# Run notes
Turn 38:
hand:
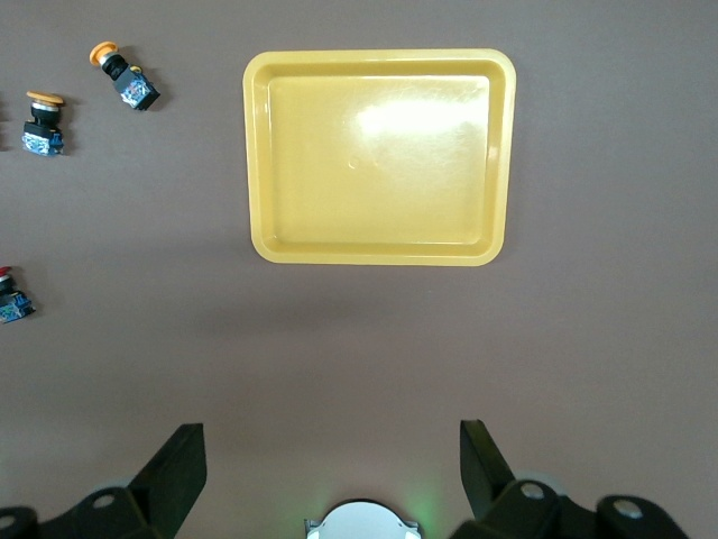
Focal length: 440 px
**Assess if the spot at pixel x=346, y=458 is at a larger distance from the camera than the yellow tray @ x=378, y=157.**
Yes.

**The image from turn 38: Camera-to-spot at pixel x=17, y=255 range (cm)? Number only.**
64

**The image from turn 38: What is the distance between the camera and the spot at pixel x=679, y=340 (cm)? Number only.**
60

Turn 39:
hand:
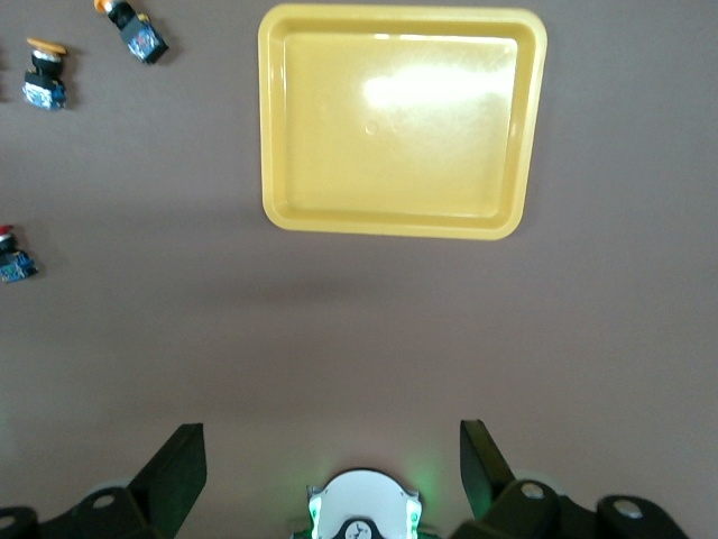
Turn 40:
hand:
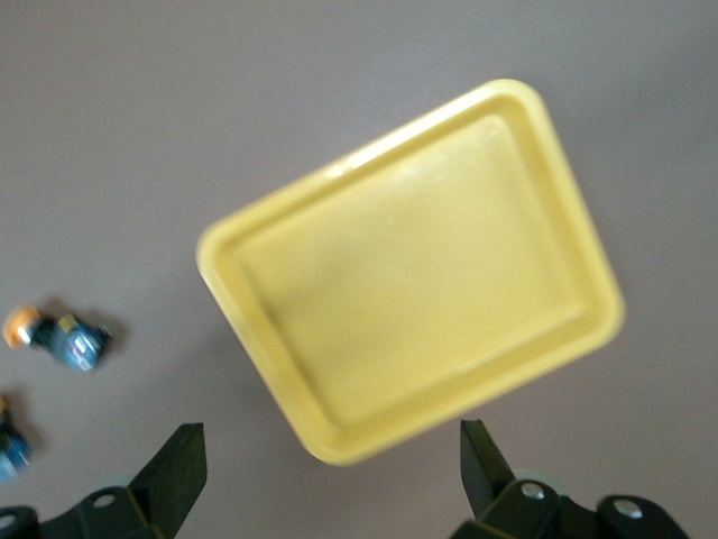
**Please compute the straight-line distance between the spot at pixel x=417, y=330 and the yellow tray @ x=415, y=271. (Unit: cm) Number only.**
6

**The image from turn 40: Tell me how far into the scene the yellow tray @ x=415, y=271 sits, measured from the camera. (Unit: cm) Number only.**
42

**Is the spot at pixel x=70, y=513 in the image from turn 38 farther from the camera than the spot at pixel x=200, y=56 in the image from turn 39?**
No.

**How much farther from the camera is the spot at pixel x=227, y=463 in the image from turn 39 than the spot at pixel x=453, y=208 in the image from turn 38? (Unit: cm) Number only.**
15

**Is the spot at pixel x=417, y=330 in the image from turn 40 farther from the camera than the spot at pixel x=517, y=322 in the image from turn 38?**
No.

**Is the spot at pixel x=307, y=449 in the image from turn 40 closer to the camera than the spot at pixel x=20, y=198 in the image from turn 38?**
Yes.

